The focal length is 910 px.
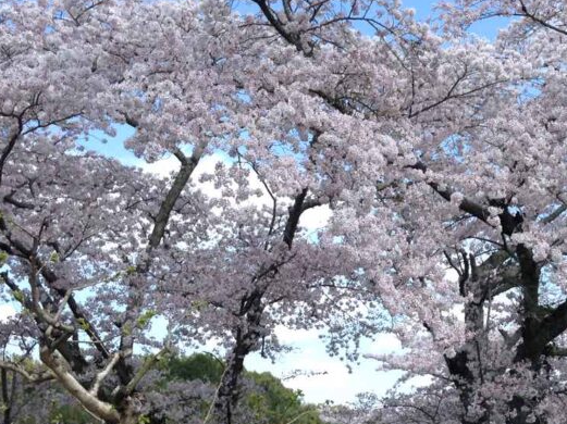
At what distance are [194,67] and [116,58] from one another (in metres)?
1.24

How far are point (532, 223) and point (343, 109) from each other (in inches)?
89.9

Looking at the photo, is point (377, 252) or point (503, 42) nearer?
point (377, 252)

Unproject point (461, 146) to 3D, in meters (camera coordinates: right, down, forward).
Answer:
(2.02, -0.75, 10.18)

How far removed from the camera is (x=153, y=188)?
10.8 m

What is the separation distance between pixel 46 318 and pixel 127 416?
2.00ft

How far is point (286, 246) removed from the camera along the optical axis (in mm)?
9330

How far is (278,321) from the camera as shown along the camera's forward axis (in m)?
10.0

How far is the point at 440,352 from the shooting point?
861cm

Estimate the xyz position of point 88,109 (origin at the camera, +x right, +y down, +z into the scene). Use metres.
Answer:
(-1.84, -0.97, 8.88)

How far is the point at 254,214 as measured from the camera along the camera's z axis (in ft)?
32.6

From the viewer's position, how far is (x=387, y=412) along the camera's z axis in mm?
11507

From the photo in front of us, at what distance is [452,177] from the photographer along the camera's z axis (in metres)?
9.02

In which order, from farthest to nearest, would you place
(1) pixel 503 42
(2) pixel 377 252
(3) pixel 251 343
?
(1) pixel 503 42 > (3) pixel 251 343 > (2) pixel 377 252

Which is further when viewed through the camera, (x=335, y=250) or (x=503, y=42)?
(x=503, y=42)

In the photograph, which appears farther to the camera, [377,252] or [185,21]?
[185,21]

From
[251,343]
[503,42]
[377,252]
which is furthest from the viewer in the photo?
[503,42]

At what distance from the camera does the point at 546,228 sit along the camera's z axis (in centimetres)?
904

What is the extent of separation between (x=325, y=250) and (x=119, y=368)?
233 cm

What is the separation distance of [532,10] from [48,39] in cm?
565

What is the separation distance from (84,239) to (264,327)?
2.10m

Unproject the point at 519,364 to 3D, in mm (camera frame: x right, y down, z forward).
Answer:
(2634, 1705, 9878)

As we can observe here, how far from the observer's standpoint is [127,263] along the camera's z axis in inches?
393
